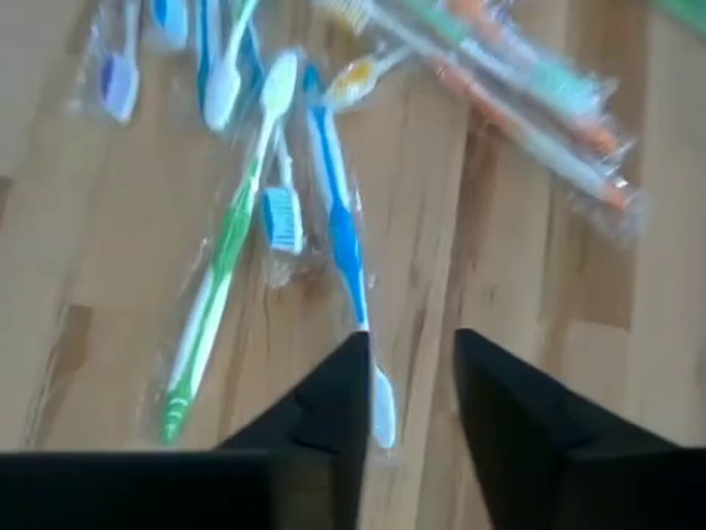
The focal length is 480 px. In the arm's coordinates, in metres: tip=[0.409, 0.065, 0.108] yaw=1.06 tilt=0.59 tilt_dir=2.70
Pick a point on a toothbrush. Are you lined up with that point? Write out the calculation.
Toothbrush: pixel (203, 323)
Spot straight below the gripper: (408, 361)
Offset right in the picture ≈ -0.094 m
Offset up in the picture ≈ 0.016 m
Picture right, in the arm's axes = (cos(yaw), sin(yaw)) = (cos(1.06), sin(1.06)) = (0.489, 0.872)
Picture up, in the arm's axes = (-sin(yaw), cos(yaw)) = (-0.872, 0.489)
Move = offset right · picture right + offset up · picture up = -0.094 · (0.489, 0.872) + 0.016 · (-0.872, 0.489) = (-0.060, -0.074) m
New position = tip + move = (0.409, 0.065) + (-0.060, -0.074) = (0.349, -0.009) m
Length of the move = √((-0.060)² + (-0.074)²) = 0.095 m
Lined up (within 0.02 m)? 0.095 ≥ 0.02, so no
